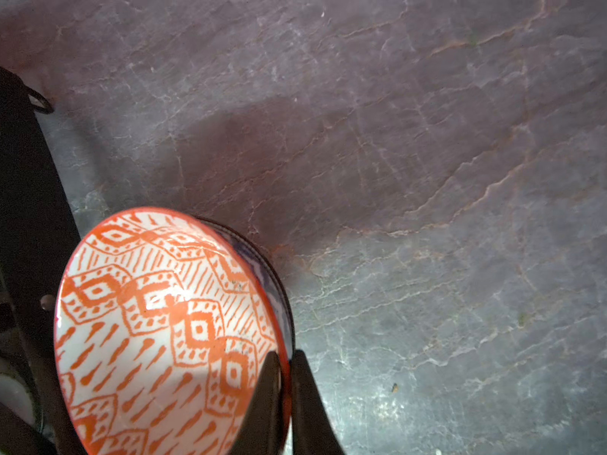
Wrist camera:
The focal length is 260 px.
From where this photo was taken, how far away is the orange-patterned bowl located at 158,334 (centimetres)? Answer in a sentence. In camera coordinates, the orange-patterned bowl located at 158,334 has a depth of 14.0 centimetres.
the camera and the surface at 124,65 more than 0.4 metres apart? No
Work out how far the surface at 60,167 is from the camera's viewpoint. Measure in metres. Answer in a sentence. From where the picture was taken, the surface at 60,167 is about 0.176 metres away.
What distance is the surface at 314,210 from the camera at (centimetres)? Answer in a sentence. Relative to the camera, the surface at 314,210 sits at a depth of 18.0 centimetres.
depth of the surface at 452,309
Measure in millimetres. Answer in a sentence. From the lens, the surface at 452,309 is about 180 millimetres away.
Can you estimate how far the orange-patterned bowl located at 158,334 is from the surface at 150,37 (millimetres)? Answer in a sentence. The surface at 150,37 and the orange-patterned bowl located at 158,334 sit about 199 millimetres from each other.
